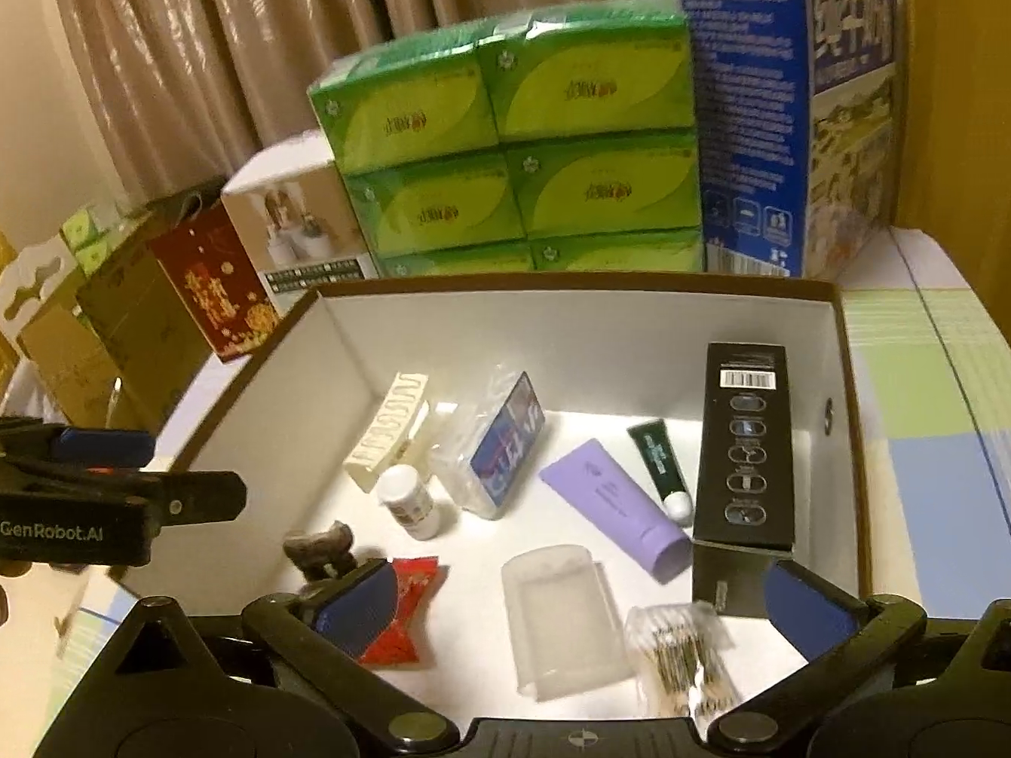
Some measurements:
- A guess about which side of the purple tube the bottle located at (x=401, y=487) is on turned out correct. Which side was guessed, left or right?
= left
- To make the purple tube bump the bottle located at (x=401, y=487) by a sideways shove, should the shove go rightward or leftward, as the camera sees it?
= leftward
